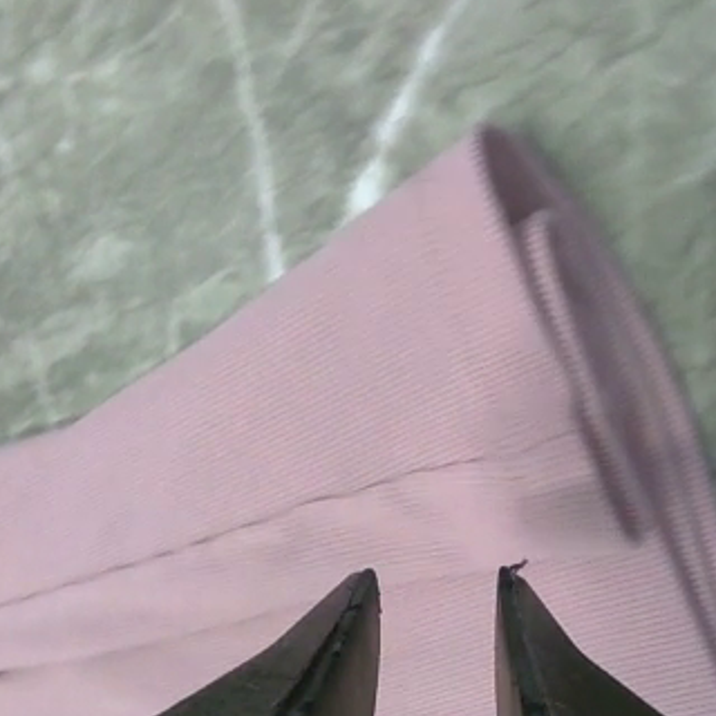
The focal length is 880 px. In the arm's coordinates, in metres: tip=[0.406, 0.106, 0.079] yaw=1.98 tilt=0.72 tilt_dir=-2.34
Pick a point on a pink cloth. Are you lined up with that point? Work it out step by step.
Pink cloth: pixel (450, 403)
Spot straight below the gripper: (520, 520)
Gap right in the picture ≈ -0.014 m
Gap up in the picture ≈ 0.026 m
Picture right, in the arm's axes = (cos(yaw), sin(yaw)) = (cos(1.98), sin(1.98)) = (-0.398, 0.917)
Picture up, in the arm's axes = (-sin(yaw), cos(yaw)) = (-0.917, -0.398)
Move = gap right × picture right + gap up × picture up = -0.014 × (-0.398, 0.917) + 0.026 × (-0.917, -0.398) = (-0.018, -0.023) m
New position = tip + move = (0.406, 0.106) + (-0.018, -0.023) = (0.388, 0.083) m
Length of the move = √((-0.018)² + (-0.023)²) = 0.029 m
Lined up (within 0.02 m)? 0.029 ≥ 0.02, so no
